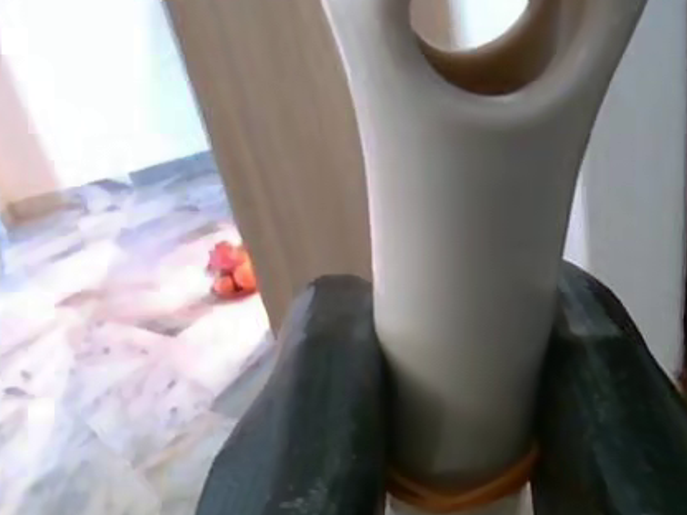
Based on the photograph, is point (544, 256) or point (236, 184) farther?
point (236, 184)

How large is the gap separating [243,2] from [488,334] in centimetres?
105.5

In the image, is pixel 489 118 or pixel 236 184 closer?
pixel 489 118

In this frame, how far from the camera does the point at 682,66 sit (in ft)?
2.508

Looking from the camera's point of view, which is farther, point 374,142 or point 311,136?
point 311,136

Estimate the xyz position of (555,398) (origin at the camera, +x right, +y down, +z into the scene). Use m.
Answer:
(0.023, 0.015, 0.070)

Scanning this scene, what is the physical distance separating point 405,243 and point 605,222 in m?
0.829

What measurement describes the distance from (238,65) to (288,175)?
0.652 ft

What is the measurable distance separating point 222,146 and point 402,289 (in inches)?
43.14

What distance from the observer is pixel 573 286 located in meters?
0.086

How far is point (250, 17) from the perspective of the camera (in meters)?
1.045

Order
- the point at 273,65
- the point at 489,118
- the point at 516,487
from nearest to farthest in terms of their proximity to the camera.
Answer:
the point at 489,118, the point at 516,487, the point at 273,65

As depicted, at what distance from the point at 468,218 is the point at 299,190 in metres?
1.131

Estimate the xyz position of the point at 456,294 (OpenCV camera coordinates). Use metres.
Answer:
(0.011, 0.004, 0.065)

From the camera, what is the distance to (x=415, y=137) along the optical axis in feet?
0.192

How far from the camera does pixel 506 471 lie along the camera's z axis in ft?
0.255

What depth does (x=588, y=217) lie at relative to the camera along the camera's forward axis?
82.1 cm

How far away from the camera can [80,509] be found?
1.282 metres

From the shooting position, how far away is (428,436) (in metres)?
0.077

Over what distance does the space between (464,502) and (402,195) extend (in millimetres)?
40

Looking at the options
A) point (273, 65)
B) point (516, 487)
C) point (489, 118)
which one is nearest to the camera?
point (489, 118)

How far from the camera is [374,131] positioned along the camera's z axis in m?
0.061

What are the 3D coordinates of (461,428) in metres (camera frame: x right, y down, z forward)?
(0.013, 0.019, 0.075)
